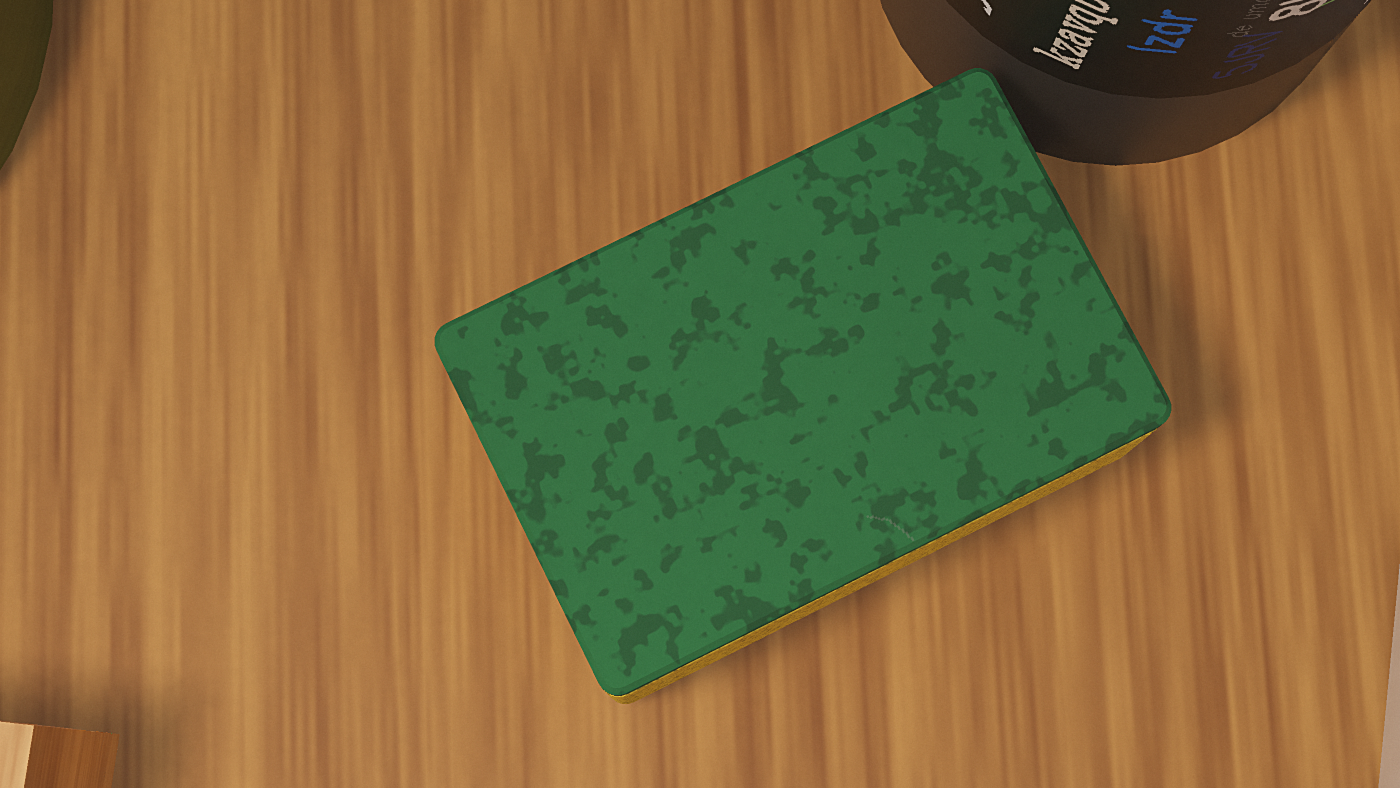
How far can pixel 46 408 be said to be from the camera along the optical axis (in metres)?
0.398

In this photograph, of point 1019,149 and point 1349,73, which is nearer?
point 1019,149

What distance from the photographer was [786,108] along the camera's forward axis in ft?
1.334

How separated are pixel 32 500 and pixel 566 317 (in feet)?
0.346

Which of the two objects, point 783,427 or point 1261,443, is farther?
point 1261,443

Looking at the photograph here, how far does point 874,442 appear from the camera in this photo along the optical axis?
1.169 feet

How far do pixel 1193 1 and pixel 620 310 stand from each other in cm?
10.0

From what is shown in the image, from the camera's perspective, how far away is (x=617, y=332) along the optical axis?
1.180 feet

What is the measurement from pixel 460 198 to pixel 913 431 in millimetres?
98

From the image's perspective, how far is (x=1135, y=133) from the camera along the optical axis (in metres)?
0.385

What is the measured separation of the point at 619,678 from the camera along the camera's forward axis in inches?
13.79

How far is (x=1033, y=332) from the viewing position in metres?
0.359

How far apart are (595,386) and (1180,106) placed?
106 mm

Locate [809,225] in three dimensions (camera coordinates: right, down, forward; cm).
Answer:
(1.7, -2.7, 36.2)

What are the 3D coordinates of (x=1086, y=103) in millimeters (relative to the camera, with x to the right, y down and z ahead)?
(63, -48, 373)

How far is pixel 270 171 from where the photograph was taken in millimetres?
405
